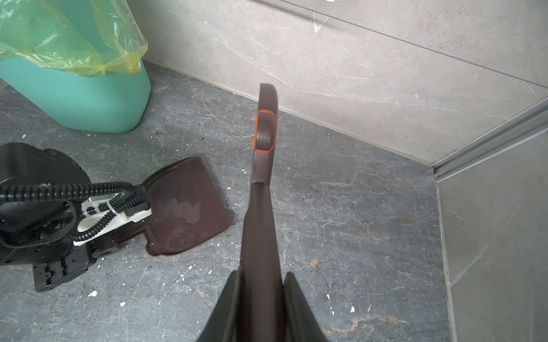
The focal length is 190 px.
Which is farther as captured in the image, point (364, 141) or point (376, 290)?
point (364, 141)

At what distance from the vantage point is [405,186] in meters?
0.483

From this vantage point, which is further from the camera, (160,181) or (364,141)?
(364,141)

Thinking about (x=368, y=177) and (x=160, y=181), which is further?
(x=368, y=177)

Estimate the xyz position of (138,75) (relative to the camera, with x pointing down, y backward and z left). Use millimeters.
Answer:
(-206, -435, 279)

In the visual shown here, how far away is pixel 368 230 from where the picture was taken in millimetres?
420

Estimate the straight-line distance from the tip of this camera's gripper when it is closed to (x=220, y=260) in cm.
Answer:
29.8

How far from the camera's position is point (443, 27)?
325 mm

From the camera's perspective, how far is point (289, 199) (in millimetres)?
431

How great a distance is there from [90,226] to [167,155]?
0.734 ft

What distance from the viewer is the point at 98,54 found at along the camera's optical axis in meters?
0.309

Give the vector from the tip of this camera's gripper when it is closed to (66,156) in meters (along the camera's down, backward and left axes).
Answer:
(-0.066, -0.112, 0.209)

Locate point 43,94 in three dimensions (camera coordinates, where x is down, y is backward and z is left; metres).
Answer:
(-0.130, -0.342, 0.390)

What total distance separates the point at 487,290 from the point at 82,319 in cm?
72.4

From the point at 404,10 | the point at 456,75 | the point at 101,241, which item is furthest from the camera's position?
the point at 456,75

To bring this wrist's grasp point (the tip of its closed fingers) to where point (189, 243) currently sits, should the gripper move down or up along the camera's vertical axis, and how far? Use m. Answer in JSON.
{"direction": "down", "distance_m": 0.079}

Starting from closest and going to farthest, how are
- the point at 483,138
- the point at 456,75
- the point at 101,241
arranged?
the point at 101,241, the point at 456,75, the point at 483,138

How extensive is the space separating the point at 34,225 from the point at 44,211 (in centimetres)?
3.3

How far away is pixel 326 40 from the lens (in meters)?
0.399

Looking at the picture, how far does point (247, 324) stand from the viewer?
6.9cm

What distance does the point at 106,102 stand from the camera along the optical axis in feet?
1.240

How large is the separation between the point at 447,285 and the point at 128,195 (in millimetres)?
607

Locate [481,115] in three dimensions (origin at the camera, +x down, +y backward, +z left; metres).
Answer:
(-0.112, -0.409, -0.471)

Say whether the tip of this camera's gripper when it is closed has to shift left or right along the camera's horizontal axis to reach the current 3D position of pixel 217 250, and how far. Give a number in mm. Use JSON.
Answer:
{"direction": "left", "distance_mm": 83}

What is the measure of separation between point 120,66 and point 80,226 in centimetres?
25.9

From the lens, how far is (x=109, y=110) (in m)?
0.394

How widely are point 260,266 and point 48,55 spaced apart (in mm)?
411
